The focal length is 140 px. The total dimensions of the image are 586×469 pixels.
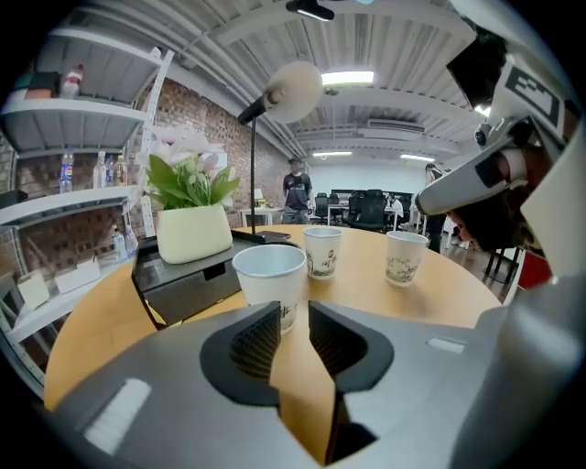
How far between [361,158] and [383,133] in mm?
1627

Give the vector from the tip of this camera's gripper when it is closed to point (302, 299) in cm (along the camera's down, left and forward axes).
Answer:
(4.5, -0.9, 8.7)

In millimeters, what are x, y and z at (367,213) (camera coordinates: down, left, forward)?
(-380, -1436, 2404)

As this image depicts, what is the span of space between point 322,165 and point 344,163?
767mm

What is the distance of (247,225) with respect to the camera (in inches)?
93.26

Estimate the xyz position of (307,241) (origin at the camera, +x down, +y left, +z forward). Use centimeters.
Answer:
(1.3, -2.7, 23.4)

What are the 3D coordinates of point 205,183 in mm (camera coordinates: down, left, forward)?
(-81, 138, 194)

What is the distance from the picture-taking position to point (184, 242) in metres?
0.157

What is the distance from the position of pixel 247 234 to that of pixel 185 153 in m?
0.174

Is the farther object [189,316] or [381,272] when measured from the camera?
[381,272]

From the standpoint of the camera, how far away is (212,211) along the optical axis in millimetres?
190

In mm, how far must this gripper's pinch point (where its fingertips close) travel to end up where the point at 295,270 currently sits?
23

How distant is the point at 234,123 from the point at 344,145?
364.8cm

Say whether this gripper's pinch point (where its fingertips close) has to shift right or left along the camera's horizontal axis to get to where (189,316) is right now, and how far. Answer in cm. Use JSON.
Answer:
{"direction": "left", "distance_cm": 14.1}

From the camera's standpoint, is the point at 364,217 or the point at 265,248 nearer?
the point at 265,248

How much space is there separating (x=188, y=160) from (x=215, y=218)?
0.299 feet

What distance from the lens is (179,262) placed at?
0.155 m

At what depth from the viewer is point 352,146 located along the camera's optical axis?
3.952 m

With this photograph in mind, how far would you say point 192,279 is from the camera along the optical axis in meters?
0.141

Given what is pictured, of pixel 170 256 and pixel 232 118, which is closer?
pixel 170 256

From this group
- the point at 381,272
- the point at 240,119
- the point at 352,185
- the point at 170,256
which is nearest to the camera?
the point at 170,256

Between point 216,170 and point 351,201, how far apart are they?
2.825 m

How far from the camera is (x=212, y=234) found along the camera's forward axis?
7.50 inches

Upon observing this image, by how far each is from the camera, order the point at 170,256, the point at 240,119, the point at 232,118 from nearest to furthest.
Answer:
the point at 170,256
the point at 240,119
the point at 232,118

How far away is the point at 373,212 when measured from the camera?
234.0cm

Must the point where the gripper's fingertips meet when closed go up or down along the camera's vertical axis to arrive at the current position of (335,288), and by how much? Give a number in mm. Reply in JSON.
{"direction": "down", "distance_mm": 39}

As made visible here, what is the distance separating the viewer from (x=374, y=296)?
18.9 centimetres
